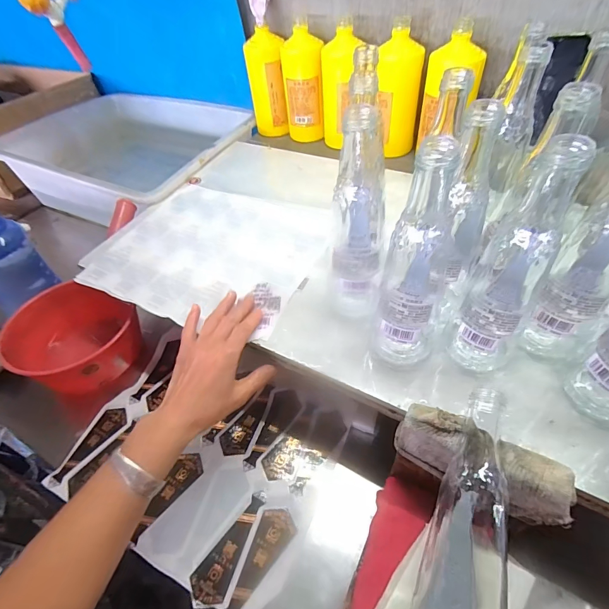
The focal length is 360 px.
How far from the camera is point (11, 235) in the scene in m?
0.52

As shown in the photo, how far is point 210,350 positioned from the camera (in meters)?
0.37

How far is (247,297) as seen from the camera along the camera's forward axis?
443 millimetres

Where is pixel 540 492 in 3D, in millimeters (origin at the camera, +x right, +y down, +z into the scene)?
(173, 138, 265)

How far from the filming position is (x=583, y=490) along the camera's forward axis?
0.963 feet

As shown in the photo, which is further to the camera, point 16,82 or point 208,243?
point 16,82

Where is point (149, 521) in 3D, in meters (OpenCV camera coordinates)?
(-0.169, 0.236, 0.392)

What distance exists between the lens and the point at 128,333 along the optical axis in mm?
503

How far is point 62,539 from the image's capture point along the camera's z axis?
278 millimetres

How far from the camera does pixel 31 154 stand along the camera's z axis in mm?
846

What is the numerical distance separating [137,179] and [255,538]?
3.046ft

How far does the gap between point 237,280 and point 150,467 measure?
9.66 inches

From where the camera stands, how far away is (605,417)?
0.32 meters

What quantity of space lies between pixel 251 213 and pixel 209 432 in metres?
0.33

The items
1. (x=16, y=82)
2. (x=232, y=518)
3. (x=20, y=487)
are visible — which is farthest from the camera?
(x=16, y=82)

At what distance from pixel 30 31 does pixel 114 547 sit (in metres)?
1.79

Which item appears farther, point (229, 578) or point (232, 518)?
point (232, 518)

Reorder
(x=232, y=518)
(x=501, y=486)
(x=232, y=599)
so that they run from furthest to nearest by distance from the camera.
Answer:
1. (x=232, y=518)
2. (x=232, y=599)
3. (x=501, y=486)

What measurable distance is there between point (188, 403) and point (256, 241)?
26.4 centimetres

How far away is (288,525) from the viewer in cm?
37.9

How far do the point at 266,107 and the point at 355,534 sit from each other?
0.76 meters

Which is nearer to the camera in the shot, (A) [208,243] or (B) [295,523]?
(B) [295,523]

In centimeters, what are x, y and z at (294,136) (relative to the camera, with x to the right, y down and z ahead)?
(-2.1, -35.4, 76.0)
